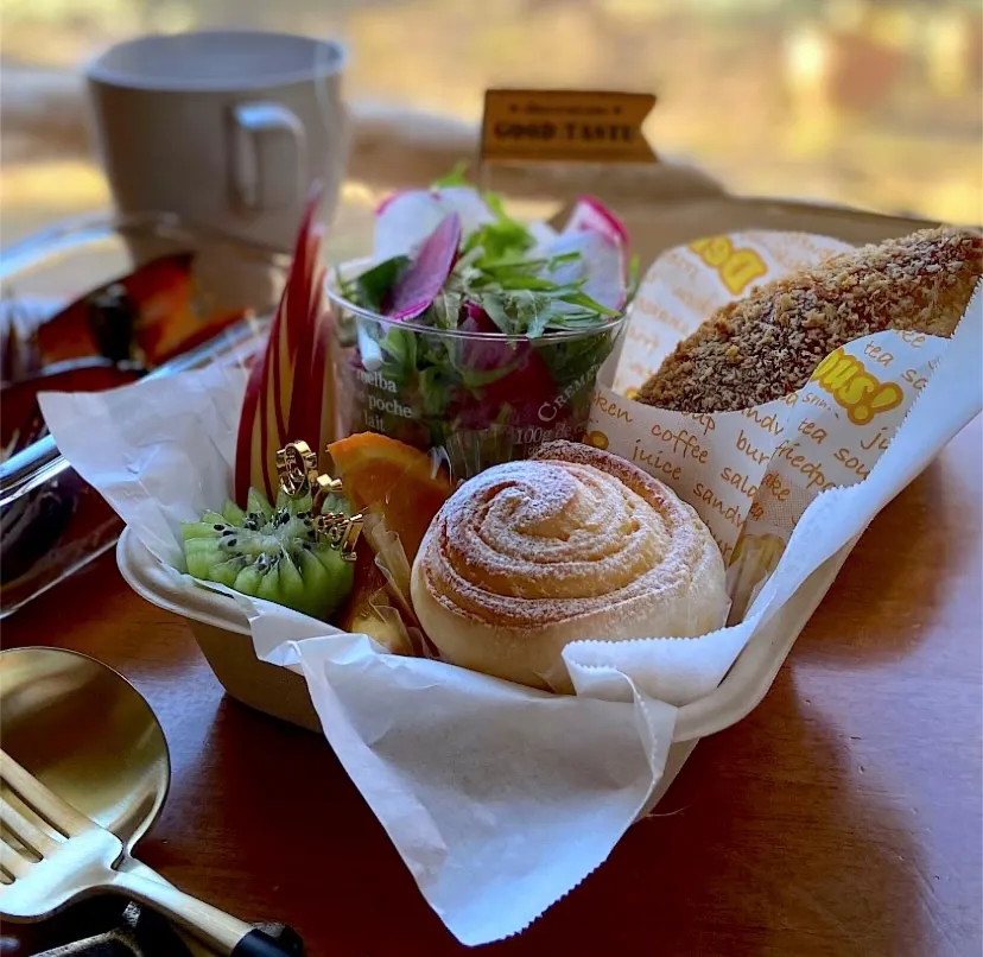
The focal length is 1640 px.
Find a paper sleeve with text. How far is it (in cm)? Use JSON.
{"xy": [759, 438], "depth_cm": 41.4}
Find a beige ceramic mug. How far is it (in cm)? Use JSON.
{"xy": [221, 127], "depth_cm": 61.2}
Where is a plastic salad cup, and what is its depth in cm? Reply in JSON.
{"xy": [462, 381], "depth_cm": 44.4}
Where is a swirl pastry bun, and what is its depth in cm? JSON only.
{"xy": [563, 565], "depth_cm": 37.6}
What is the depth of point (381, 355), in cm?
45.2
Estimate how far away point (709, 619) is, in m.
0.382
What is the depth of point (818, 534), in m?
0.372
